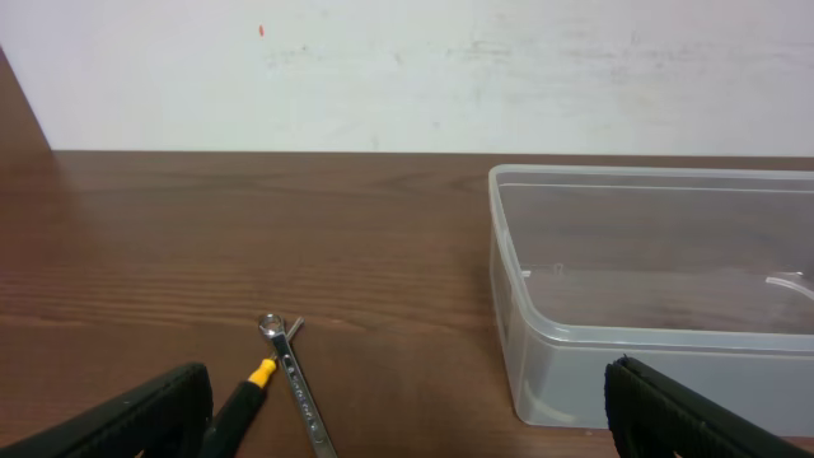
what sideways move puts the gripper in line with the slim silver wrench at [272, 325]? Use centimeters.
Answer: left 11 cm
How far sideways, vertically and forward or back is the screwdriver at [224, 433] from the tool tip? Use centimeters.
Answer: left 11 cm; down 14 cm; forward 10 cm
whats the distance gripper tips -> the container at [654, 258]
Use centimeters.
Answer: about 36 cm
